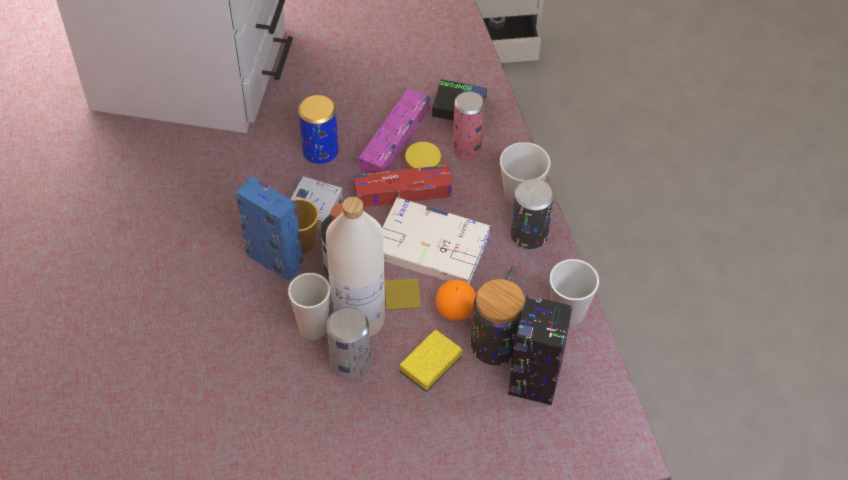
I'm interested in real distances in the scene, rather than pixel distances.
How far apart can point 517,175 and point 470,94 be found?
17.2cm

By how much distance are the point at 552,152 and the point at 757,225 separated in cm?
51.6

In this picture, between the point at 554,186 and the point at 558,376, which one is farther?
the point at 554,186

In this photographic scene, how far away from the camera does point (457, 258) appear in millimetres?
2231

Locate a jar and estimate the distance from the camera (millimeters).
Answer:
(496,321), 2028 millimeters

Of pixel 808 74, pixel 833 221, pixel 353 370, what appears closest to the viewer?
pixel 353 370

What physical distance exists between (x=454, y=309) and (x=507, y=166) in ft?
1.038

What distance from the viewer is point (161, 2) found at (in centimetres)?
217.7

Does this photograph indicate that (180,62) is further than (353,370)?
Yes

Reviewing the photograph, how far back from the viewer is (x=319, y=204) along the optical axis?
2.289 meters

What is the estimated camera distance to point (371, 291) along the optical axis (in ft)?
6.765

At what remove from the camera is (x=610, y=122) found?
324.4 cm

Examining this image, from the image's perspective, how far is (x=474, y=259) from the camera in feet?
7.316

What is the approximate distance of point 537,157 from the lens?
2308 millimetres

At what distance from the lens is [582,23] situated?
3.441 meters

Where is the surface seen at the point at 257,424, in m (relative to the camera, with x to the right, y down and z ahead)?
(-0.264, 0.292, 2.072)

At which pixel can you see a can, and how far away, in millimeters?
(349,342), 2023 millimeters

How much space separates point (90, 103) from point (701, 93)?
158.7 centimetres

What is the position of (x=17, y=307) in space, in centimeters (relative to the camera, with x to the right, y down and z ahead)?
(-68.2, 11.3, 219.4)
